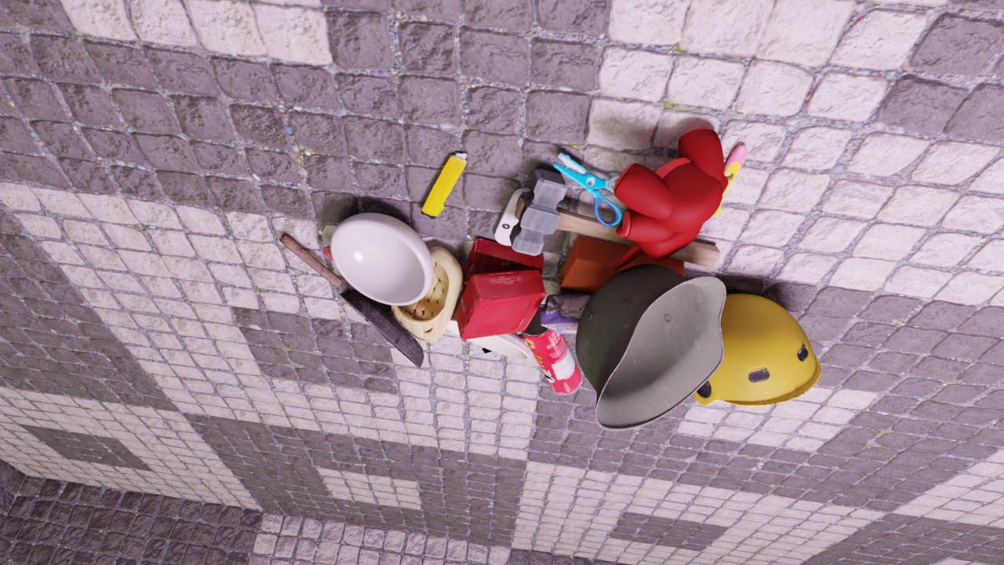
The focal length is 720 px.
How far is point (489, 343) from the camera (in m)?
1.34
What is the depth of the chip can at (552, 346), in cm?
138.8
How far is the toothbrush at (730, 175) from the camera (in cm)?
97.7
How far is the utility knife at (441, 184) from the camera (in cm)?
106.5
